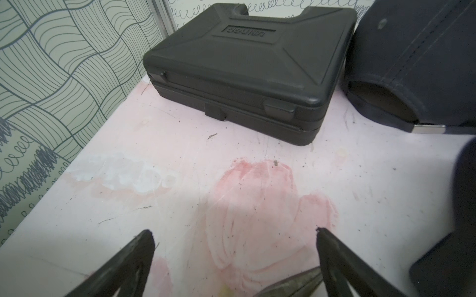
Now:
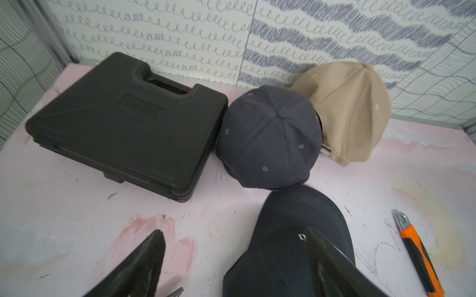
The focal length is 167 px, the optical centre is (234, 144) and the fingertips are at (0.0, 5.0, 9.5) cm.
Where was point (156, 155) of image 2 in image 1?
[271, 66]
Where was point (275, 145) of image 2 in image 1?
out of view
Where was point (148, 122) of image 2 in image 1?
[256, 41]
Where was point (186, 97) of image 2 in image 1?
[297, 17]
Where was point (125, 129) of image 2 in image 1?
[230, 49]
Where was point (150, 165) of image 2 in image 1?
[264, 77]
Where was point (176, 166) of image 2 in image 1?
[302, 75]
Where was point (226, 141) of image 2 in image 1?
[381, 39]
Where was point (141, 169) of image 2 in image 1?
[253, 81]
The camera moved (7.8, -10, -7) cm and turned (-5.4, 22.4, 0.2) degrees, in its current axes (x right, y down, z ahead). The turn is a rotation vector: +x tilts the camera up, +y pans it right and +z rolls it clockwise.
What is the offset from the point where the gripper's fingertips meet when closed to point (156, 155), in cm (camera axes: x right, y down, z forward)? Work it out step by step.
Same point in image 1: (271, 66)
Lens distortion: small
Without the rotation = (271, 66) rotated by (5.4, -22.4, -0.2) degrees = (205, 47)
Shift in y = 47 − 155 = -108 px
Pixels from centre = 47 − 144 = -97 px
Depth = (focal length × move down − pixels from centre × move ahead) ÷ shift = (167 × (-10) − (-97) × (-7)) ÷ (-108) = (-1670 − 679) ÷ (-108) = -2349 ÷ (-108) = 21.8 cm
Right of the camera = (x − centre x) × depth ÷ focal length = (156 − 234) × 21.8 ÷ 167 = -10.2 cm
Down from the camera = (y − centre y) × depth ÷ focal length = (155 − 144) × 21.8 ÷ 167 = 1.4 cm
From the fingertips = (right, down, depth) − fingertips = (-10.2, 1.4, 21.8) − (0.0, 5.0, 9.5) = (-10.2, -3.6, 12.3) cm
Between the fingers? no
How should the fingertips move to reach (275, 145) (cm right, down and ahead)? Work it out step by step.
Same point in image 1: out of view, so can't triangulate
Depth ≈ 22.6 cm
Right of the camera = (x − centre x) × depth ÷ focal length = (275 − 234) × 22.6 ÷ 167 = 5.5 cm
Down from the camera = (y − centre y) × depth ÷ focal length = (145 − 144) × 22.6 ÷ 167 = 0.1 cm
From the fingertips = (right, down, depth) − fingertips = (5.5, 0.1, 22.6) − (0.0, 5.0, 9.5) = (5.5, -4.9, 13.1) cm
Between the fingers? no
